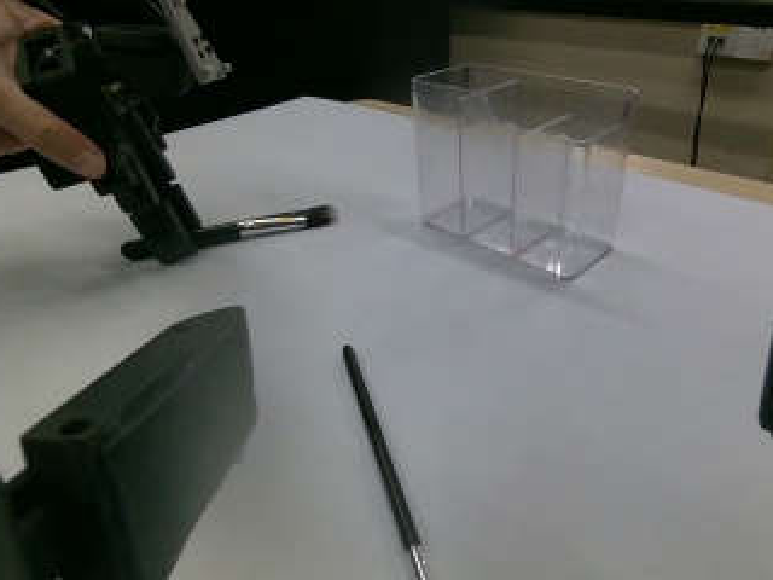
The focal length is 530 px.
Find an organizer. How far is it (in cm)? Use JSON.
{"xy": [520, 131], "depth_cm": 28.5}
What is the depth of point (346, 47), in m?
1.12
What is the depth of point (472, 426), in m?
0.22
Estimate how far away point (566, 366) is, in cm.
25.2
